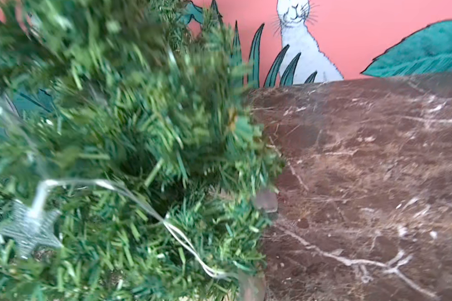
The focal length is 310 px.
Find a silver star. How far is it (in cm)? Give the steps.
Pixel: (29, 230)
Endpoints: (3, 223), (57, 239)
Size in pixels = sqrt((57 - 3)**2 + (239 - 223)**2) = 56 px
Real size ~ 2.8 cm
Distance = focal length * real size / size in pixels = 310 * 2.8 / 56 = 15.5 cm
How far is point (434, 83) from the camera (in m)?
0.501
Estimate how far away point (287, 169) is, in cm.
47.6
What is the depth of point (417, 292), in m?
0.298
